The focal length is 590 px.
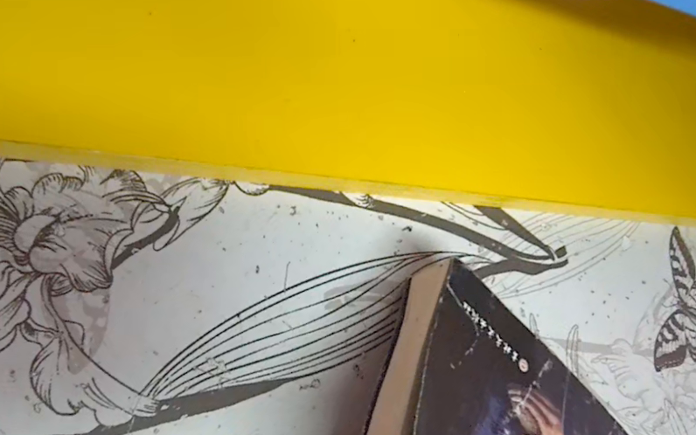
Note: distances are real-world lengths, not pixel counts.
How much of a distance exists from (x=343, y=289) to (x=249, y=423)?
6.8 cm

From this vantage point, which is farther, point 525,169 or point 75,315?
point 525,169

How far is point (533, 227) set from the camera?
1.063 feet

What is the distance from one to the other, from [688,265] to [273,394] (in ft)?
0.943

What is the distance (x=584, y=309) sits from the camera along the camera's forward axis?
0.326 metres

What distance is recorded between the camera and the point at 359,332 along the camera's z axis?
0.818 feet

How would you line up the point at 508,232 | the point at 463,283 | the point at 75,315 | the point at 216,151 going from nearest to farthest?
1. the point at 75,315
2. the point at 216,151
3. the point at 463,283
4. the point at 508,232

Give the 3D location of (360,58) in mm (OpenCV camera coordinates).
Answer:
(3, -66, 280)

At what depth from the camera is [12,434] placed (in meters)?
0.170

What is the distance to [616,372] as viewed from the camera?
1.062 feet

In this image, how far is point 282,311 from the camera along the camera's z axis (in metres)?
0.233

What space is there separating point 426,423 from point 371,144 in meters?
0.117

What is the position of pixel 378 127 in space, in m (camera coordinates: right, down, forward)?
(0.011, -0.036, 0.274)

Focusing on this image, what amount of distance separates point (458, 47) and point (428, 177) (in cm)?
7.4

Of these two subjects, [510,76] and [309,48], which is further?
[510,76]

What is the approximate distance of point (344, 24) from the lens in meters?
0.281

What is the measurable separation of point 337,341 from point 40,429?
11.7 centimetres

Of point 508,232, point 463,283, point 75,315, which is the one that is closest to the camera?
point 75,315

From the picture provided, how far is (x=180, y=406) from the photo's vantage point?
0.200m

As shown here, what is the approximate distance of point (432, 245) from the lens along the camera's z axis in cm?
28.6

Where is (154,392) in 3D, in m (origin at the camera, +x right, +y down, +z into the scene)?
(-0.069, 0.058, 0.197)

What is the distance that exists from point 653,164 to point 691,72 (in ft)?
0.292
